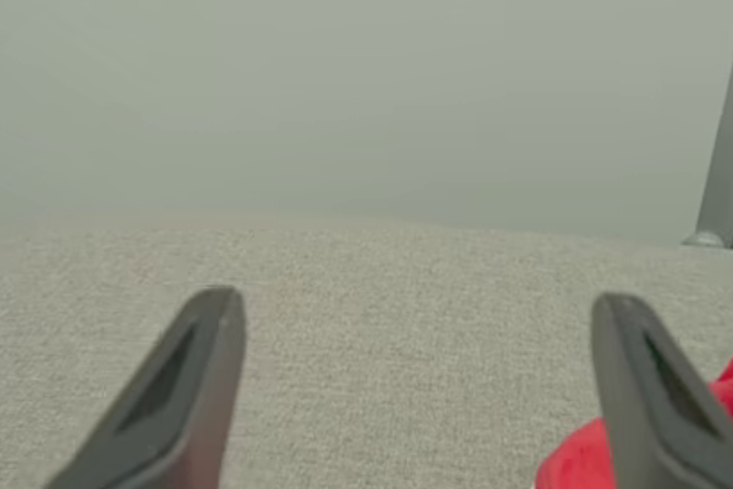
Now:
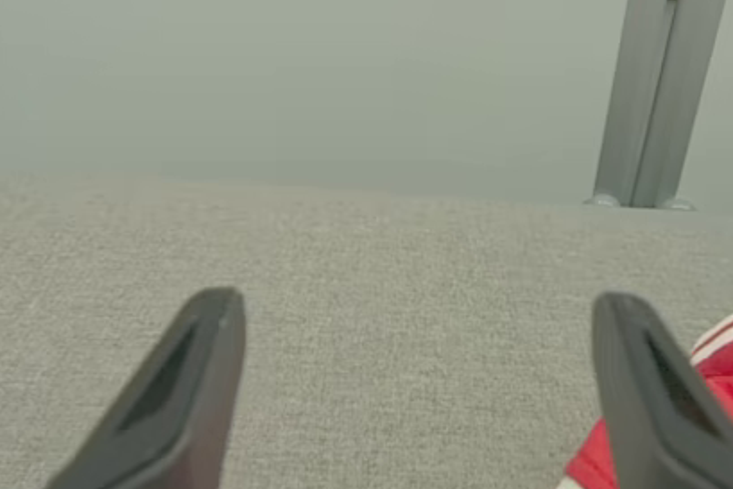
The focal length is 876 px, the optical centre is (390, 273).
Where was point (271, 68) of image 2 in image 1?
[379, 101]
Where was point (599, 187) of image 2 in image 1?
[702, 225]
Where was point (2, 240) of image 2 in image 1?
[139, 269]
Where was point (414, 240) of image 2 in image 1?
[535, 280]
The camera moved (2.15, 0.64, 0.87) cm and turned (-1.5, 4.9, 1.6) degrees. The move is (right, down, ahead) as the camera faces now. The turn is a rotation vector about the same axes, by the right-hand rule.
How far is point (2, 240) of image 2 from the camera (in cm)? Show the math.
Same point in image 1: (139, 269)
Lens distortion: small
With the camera's turn undone = (139, 269) rotated by (1.5, -4.9, -1.6) degrees = (55, 254)
Disparity in x = 55 - 2 = 53 px
Pixels from centre = 55 - 390 = -335 px
Depth = (focal length · move right - pixels from centre · move ahead) / disparity = (876 · 2.15 - (-335) · 0.87) / 53 = (1883.4 - (-291.45)) / 53 = 2174.85 / 53 = 41.0 cm
